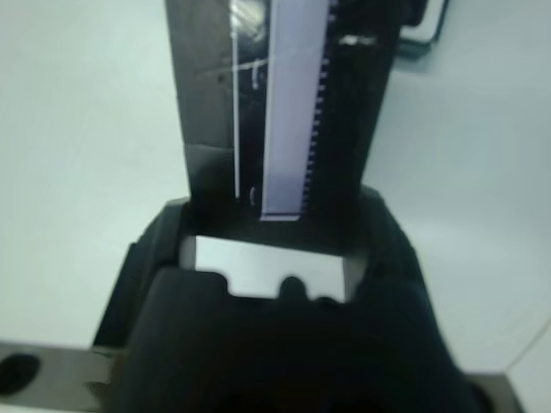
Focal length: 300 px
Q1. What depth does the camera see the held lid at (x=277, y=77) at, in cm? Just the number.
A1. 7.8

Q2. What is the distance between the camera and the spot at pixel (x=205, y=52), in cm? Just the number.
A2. 7.7

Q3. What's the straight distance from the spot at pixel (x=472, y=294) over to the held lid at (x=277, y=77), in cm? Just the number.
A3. 19.5

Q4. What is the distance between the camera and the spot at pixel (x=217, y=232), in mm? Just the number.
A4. 105

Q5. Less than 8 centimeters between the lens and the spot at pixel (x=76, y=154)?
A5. Nope.

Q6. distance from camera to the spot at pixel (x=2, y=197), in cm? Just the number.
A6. 20.7

